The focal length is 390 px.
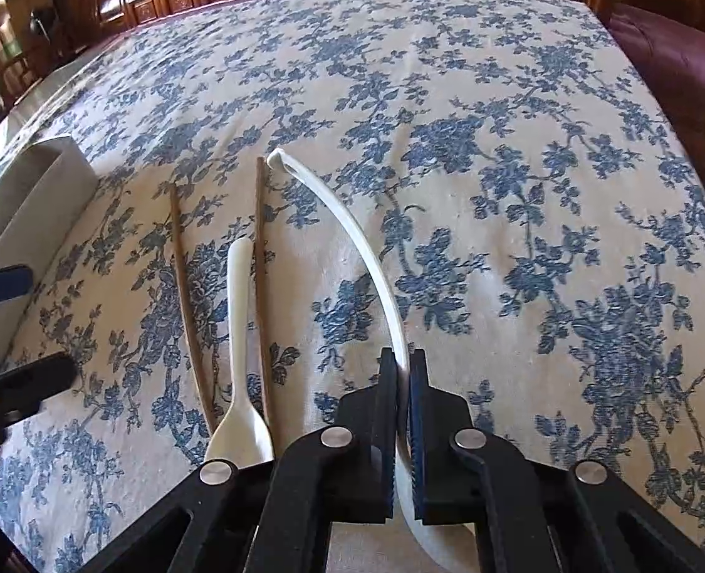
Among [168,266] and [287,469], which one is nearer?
[287,469]

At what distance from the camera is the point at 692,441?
0.113 meters

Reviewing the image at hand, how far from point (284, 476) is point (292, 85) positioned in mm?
334

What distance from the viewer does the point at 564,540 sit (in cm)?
5.7

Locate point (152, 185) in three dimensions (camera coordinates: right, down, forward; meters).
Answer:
(-0.161, -0.077, 0.270)

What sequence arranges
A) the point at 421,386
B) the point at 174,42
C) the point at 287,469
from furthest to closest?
the point at 174,42, the point at 421,386, the point at 287,469

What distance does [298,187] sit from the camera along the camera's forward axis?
0.774ft

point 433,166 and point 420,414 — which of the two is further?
point 433,166

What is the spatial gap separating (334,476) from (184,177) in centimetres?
25.9

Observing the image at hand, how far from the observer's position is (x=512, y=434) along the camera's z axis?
0.138m

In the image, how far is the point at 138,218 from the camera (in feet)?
0.824

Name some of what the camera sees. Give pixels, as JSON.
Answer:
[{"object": "held white spoon", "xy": [366, 245]}]

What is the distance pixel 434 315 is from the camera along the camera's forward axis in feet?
0.570

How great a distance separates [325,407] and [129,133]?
1.160 ft

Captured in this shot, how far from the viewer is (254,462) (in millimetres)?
148

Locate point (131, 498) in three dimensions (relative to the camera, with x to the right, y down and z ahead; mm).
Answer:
(-111, 103, 145)

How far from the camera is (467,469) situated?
0.072 m

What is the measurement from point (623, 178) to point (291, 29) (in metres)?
0.428
